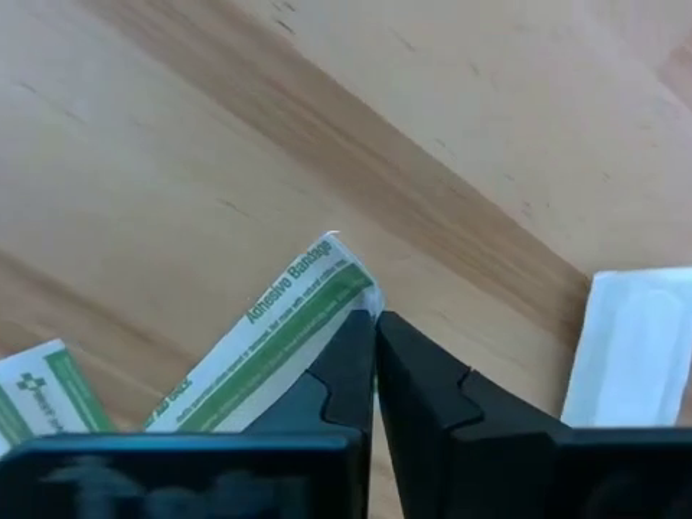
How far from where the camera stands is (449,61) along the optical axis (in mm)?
101

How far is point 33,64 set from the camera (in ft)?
0.313

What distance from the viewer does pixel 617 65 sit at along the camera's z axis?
0.104 m

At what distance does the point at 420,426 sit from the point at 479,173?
0.200 ft

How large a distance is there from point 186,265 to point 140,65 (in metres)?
0.044

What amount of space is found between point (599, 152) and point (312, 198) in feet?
0.221

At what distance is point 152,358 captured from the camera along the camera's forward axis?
4.55 inches

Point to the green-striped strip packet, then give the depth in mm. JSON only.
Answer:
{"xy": [271, 339], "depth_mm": 116}

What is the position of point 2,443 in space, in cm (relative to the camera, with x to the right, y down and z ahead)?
(-8.9, 4.8, 11.9)

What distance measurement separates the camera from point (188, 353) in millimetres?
116

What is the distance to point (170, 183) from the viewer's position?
0.104m

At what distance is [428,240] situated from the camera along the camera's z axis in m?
0.112

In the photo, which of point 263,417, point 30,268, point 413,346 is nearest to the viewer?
point 263,417

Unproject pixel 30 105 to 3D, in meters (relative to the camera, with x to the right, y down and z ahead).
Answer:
(-0.067, -0.033, 0.098)

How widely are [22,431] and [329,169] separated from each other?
0.104 metres

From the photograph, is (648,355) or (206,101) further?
(648,355)

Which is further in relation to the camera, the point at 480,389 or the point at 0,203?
the point at 0,203

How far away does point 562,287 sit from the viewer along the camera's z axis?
0.386 ft
